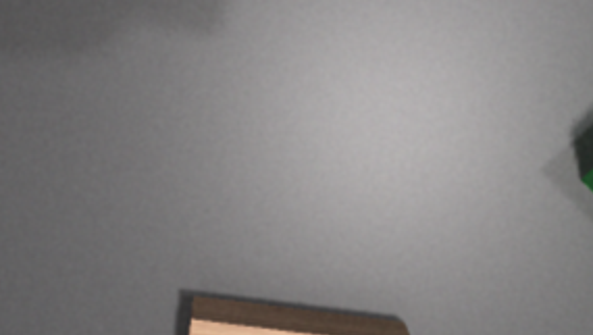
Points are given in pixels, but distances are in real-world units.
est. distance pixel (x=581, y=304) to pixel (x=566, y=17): 113 mm
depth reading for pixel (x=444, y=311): 349 mm
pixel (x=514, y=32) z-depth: 316 mm
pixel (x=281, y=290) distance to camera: 341 mm
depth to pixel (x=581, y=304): 352 mm
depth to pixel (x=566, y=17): 316 mm
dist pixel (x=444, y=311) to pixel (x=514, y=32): 112 mm
